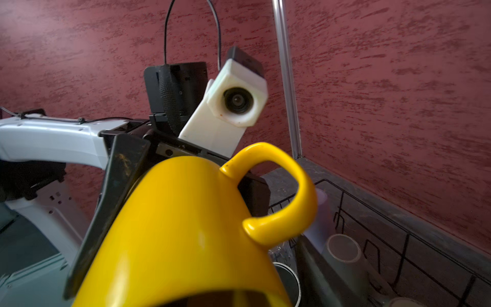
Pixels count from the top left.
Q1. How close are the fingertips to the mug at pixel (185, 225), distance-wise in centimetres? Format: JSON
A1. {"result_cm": 4.8}

